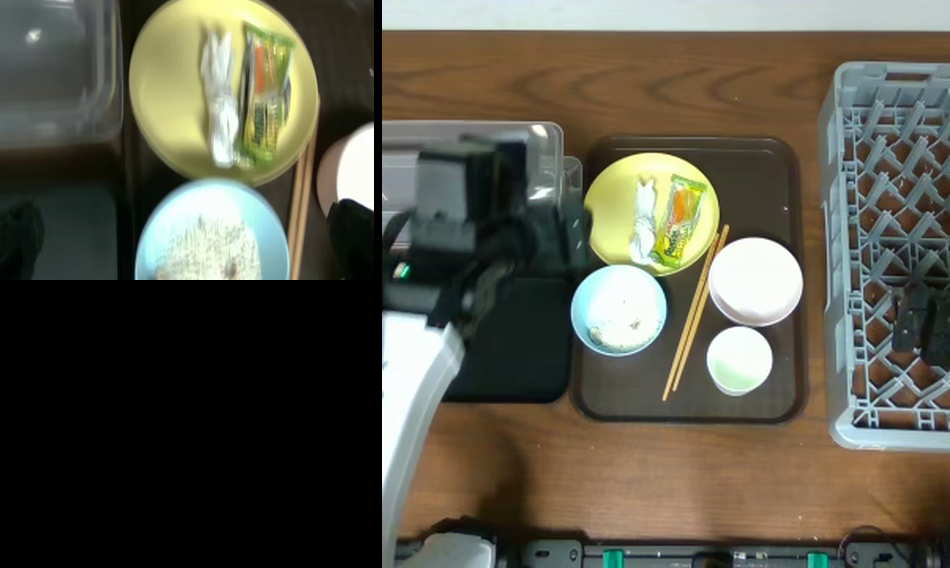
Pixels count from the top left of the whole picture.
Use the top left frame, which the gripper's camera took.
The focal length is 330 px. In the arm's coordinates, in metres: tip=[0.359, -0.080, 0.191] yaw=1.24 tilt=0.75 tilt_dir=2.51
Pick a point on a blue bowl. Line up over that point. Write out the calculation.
Blue bowl: at (163, 223)
Spot straight below the gripper: (120, 197)
Gap right in the image ≈ 0.035 m
Gap up in the image ≈ -0.021 m
Image right, in the arm's axes = (cos(yaw), sin(yaw)) = (cos(1.24), sin(1.24)) = (0.325, 0.946)
Image up, in the arm's axes = (-sin(yaw), cos(yaw)) = (-0.946, 0.325)
Move = gap right × image right + gap up × image up = 0.035 × (0.325, 0.946) + (-0.021) × (-0.946, 0.325) = (0.031, 0.026) m
Goal = tip + move = (0.359, -0.080) + (0.031, 0.026) = (0.390, -0.054) m
Distance to move = √(0.031² + 0.026²) = 0.040 m
Lined up to begin with (within 0.02 m)? 0.040 ≥ 0.02, so no
